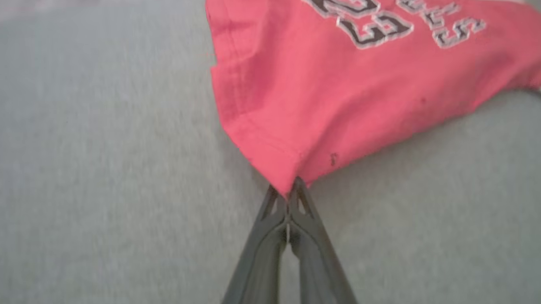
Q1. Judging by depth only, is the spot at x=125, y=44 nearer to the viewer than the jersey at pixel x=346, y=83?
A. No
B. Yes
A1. A

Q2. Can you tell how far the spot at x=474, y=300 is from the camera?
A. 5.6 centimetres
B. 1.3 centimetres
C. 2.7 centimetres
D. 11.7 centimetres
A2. D

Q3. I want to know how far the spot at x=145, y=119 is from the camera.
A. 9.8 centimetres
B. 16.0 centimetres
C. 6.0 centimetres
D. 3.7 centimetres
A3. B

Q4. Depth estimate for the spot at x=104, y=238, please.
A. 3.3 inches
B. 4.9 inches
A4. B

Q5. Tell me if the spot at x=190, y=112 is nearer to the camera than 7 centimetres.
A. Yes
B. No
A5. B

